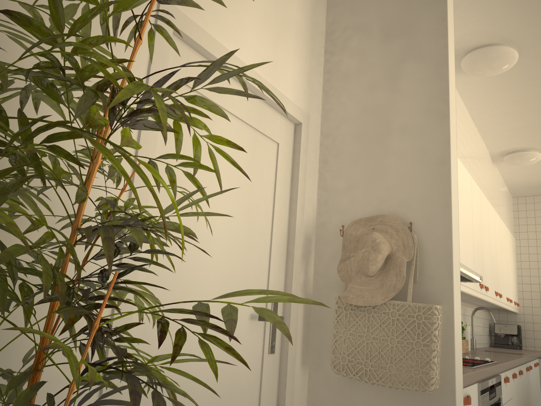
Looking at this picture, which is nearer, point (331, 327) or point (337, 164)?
point (331, 327)

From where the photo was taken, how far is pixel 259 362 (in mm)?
1797

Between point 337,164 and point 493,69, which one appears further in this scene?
point 493,69

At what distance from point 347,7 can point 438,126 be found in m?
0.85

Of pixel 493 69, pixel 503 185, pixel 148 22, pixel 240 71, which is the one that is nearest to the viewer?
pixel 240 71

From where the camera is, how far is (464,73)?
3371 mm

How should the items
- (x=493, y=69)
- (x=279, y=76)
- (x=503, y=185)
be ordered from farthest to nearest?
1. (x=503, y=185)
2. (x=493, y=69)
3. (x=279, y=76)

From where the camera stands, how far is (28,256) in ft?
3.40

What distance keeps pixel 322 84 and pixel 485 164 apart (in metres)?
2.88

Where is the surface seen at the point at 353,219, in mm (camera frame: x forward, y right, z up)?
(2089, 371, -87)

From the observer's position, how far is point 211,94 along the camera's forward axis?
166 centimetres

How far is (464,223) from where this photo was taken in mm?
3428

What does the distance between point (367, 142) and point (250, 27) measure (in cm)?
73

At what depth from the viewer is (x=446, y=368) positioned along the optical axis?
1739 mm

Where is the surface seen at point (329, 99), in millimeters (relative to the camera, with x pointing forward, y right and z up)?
(2319, 292, 497)

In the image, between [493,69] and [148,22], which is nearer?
[148,22]

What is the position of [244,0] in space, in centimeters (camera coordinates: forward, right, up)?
(183, -10, 78)

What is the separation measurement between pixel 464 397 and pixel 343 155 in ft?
3.88

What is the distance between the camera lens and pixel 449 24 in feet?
6.86

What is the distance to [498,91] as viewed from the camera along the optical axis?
3.59 metres

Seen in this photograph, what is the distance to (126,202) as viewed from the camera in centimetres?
85

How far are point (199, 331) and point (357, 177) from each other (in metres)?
1.01

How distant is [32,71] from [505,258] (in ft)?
18.2
